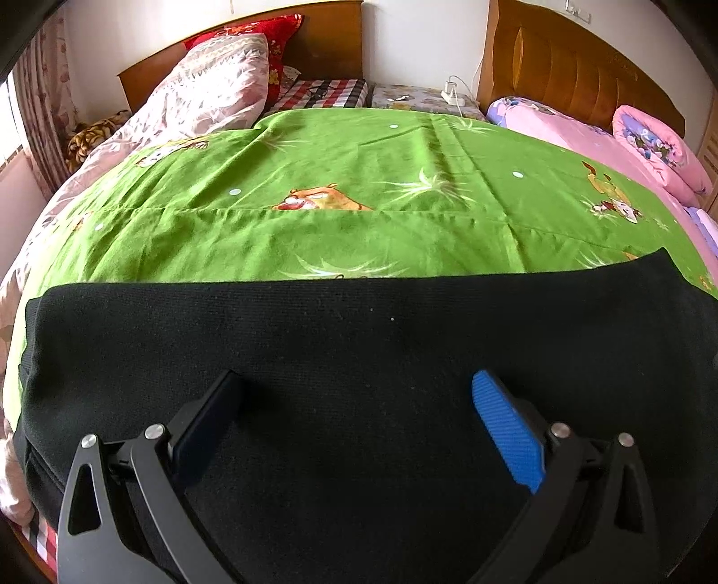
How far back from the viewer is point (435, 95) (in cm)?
101.9

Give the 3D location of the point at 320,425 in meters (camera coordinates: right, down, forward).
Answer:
(-0.015, 0.051, 0.101)

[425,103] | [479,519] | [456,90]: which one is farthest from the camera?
[456,90]

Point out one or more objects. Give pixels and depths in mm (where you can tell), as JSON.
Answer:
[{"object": "small nightstand", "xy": [417, 96], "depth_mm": 994}, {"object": "wooden headboard", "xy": [323, 40]}, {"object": "green cartoon-print bedspread", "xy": [359, 179], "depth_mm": 220}, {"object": "red pillow", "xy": [269, 32]}, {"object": "pink-patterned quilt", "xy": [202, 90], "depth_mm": 707}]

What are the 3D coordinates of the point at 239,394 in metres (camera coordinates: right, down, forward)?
(-0.048, 0.040, 0.102)

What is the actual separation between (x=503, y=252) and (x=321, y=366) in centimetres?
14.4

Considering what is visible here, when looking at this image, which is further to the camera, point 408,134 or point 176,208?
point 408,134

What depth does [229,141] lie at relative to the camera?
27.1cm

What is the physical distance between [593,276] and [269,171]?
0.282 metres

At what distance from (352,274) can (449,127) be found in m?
0.285

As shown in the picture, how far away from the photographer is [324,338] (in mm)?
117

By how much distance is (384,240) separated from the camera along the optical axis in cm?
17.7

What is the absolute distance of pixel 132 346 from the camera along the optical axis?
111mm

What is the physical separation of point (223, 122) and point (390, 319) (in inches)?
32.27

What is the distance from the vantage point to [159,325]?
4.60 inches

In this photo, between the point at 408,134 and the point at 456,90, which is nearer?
the point at 408,134

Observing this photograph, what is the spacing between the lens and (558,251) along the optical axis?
17.5cm

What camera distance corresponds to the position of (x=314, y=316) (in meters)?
0.120
